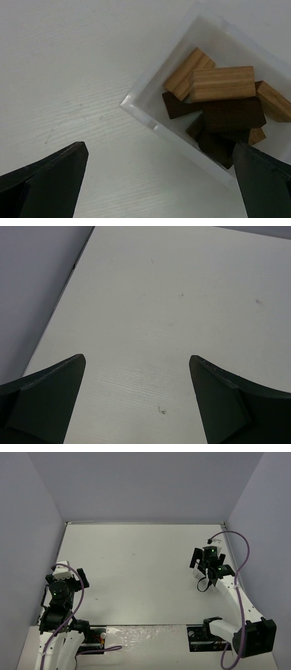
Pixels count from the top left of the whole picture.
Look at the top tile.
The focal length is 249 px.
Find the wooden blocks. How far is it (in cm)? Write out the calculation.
Position in the image: (223, 96)
Edge pixels: (220, 67), (223, 99)
Size in the image = √((223 − 220)² + (99 − 67)²) = 32 px
Real size ≈ 3.0 cm
Distance from the camera = focal length × real size / size in the image = 249 × 3.0 / 32 = 23.3 cm
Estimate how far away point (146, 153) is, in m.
0.30
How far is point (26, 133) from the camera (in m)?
0.30
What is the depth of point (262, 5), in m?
0.30
